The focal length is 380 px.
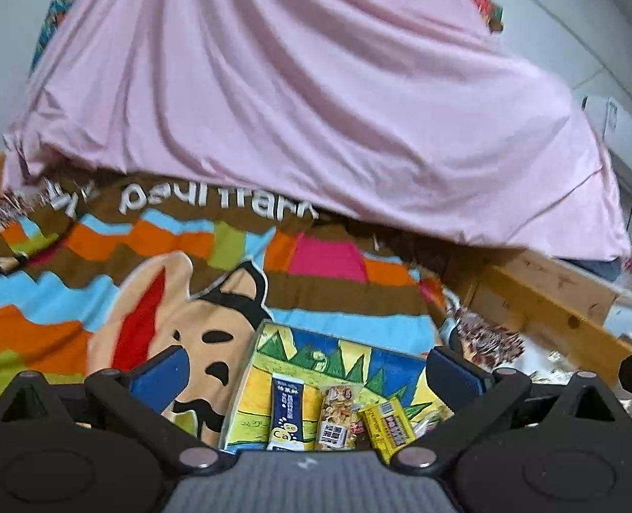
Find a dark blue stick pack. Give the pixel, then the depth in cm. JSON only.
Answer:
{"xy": [287, 418], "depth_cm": 40.2}

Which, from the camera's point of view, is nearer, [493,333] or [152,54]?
[493,333]

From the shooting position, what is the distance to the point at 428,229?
0.76 metres

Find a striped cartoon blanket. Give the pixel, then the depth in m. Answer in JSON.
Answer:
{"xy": [156, 282], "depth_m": 0.481}

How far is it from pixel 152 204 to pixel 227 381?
1.107 feet

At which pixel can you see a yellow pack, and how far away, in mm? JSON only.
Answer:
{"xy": [389, 423], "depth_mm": 414}

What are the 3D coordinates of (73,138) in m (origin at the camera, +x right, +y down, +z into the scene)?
(-0.494, -0.243, 0.615)

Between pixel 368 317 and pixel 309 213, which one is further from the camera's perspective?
pixel 309 213

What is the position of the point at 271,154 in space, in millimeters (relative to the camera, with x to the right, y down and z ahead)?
(-89, -207, 732)

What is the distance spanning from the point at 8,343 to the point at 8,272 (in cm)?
14.3

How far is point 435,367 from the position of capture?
0.404 ft

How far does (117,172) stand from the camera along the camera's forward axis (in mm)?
702

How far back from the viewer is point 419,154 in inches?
28.10

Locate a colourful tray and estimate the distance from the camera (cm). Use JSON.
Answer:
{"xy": [341, 355], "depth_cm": 55.1}

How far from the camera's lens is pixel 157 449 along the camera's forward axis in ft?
0.20

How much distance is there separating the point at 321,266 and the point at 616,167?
160.0 cm

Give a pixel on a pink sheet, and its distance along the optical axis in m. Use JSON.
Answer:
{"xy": [306, 112], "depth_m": 0.738}

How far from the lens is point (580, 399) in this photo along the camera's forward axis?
0.07 m

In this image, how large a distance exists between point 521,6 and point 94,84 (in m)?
1.50

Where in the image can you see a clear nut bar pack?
[339,418]

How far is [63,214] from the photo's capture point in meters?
0.53

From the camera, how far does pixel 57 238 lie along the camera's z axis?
484mm

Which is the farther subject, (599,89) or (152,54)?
(599,89)
